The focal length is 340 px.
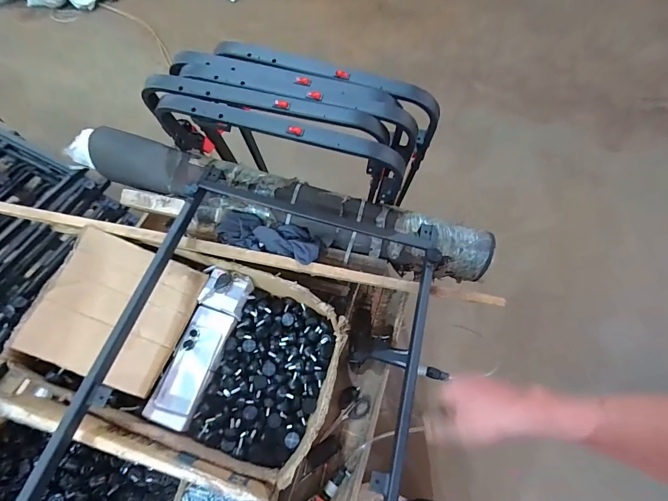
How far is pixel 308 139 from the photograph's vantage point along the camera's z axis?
1.892 ft

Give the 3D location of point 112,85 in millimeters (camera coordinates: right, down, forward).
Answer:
(-1425, -1059, 2158)

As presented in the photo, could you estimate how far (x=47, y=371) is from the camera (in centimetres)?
61.4

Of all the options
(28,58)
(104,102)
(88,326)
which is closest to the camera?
(88,326)

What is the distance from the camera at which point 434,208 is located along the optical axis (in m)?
2.381

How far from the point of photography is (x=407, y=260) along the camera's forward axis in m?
0.765

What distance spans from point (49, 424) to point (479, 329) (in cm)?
145.3

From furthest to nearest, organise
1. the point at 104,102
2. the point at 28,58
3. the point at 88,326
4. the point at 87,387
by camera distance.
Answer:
the point at 104,102 → the point at 28,58 → the point at 88,326 → the point at 87,387

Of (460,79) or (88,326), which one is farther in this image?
(460,79)

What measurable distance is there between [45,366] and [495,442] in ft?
2.490

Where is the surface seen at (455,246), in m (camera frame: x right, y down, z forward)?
(0.252, -0.008, 0.697)

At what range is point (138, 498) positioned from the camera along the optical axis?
1.901 ft

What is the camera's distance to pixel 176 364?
0.669 m

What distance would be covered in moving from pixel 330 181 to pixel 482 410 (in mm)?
1880

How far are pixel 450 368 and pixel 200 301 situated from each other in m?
1.247

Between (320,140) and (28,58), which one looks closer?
(320,140)

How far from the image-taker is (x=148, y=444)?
0.542m

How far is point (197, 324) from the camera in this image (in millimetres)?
700

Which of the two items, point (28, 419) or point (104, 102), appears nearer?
point (28, 419)

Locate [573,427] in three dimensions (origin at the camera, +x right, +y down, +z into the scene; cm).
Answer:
(27.1, 20.1, 38.1)

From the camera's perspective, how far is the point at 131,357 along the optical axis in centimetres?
63.3

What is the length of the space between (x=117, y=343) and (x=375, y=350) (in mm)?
506

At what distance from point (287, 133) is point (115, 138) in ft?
1.480
